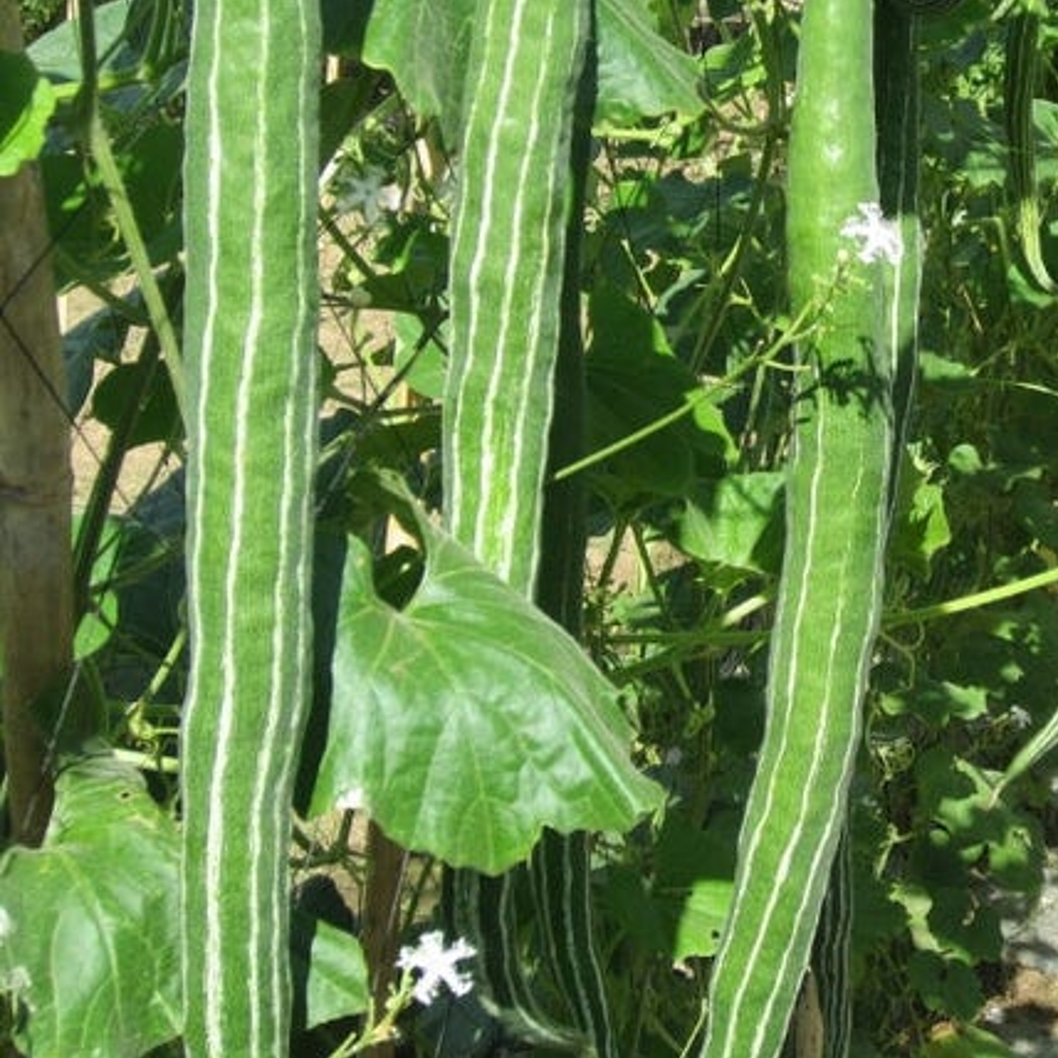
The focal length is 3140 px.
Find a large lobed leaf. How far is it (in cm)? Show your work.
Pixel: (470, 720)
Edge pixels: (339, 611), (619, 831)
Size in pixels = √((619 - 339)² + (831 - 611)²) = 356 px
Actual size ≈ 18.9 cm
Distance from the camera = focal length × actual size / size in pixels = 3140 × 18.9 / 356 = 166.7 cm
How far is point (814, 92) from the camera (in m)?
1.92
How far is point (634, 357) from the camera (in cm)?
220.5
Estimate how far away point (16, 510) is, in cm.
178.9
